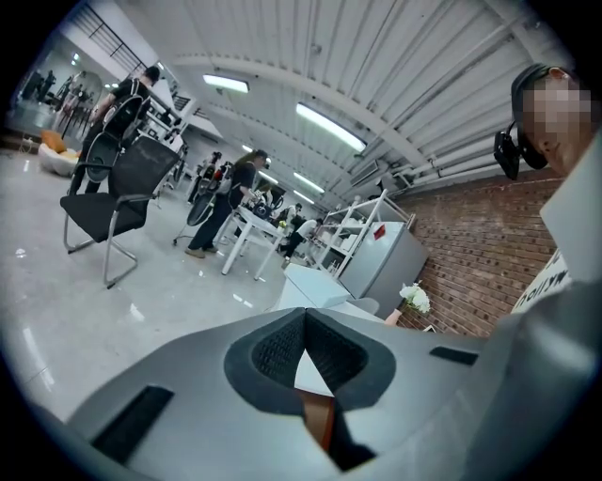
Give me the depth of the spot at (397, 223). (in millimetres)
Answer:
Approx. 1261 mm.
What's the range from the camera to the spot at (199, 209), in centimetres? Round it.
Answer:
Approx. 140 cm.
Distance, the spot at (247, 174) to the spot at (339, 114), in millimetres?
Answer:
Approx. 1810 mm.
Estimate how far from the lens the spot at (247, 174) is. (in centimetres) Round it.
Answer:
Approx. 156 cm.
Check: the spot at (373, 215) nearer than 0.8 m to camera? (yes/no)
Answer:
No.
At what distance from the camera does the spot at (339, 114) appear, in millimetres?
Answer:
Approx. 1864 mm.
